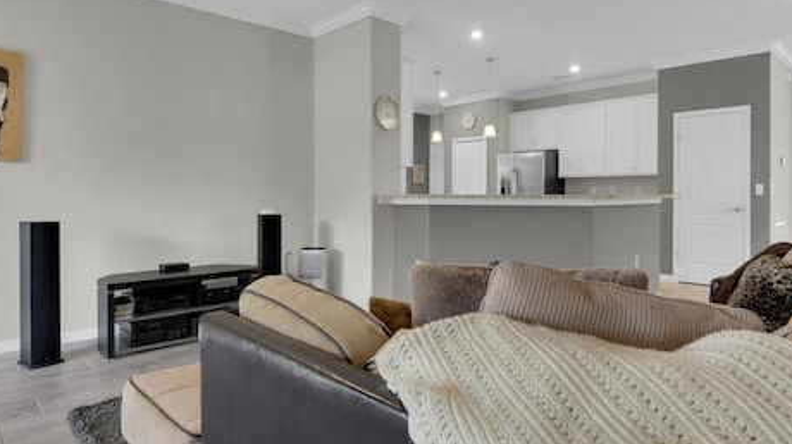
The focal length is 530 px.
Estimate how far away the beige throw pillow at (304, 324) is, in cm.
111.9
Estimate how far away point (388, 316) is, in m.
1.852
